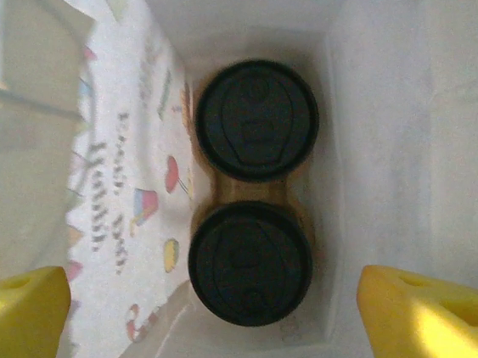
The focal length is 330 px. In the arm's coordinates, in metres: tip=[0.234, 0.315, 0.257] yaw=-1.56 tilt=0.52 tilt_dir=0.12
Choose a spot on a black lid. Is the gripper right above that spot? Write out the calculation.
Black lid: pixel (250, 256)
Spot straight below the gripper: (223, 221)
Offset right in the picture ≈ 0.018 m
Offset up in the picture ≈ -0.024 m
Picture right, in the arm's axes = (cos(yaw), sin(yaw)) = (cos(-1.56), sin(-1.56)) = (0.011, -1.000)
Picture up, in the arm's axes = (-sin(yaw), cos(yaw)) = (1.000, 0.011)
Move = offset right × picture right + offset up × picture up = 0.018 × (0.011, -1.000) + (-0.024) × (1.000, 0.011) = (-0.024, -0.018) m
Goal = tip + move = (0.234, 0.315) + (-0.024, -0.018) = (0.210, 0.297) m
Distance to move = √((-0.024)² + (-0.018)²) = 0.030 m
Lined up (within 0.02 m)? 0.030 ≥ 0.02, so no
